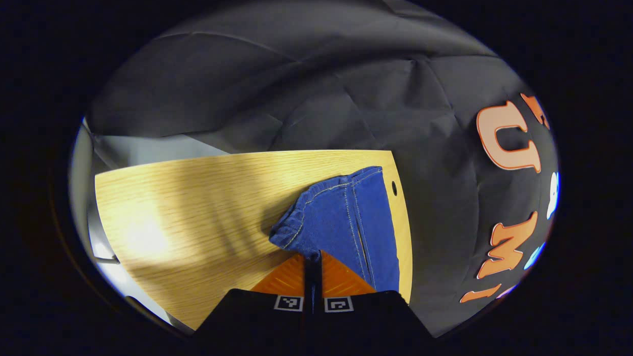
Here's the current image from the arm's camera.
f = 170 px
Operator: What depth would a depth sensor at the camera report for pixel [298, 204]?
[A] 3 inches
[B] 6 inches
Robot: [B] 6 inches
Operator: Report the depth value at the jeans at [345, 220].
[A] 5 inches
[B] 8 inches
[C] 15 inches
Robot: [B] 8 inches
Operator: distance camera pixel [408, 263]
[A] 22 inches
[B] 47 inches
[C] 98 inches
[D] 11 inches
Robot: [A] 22 inches
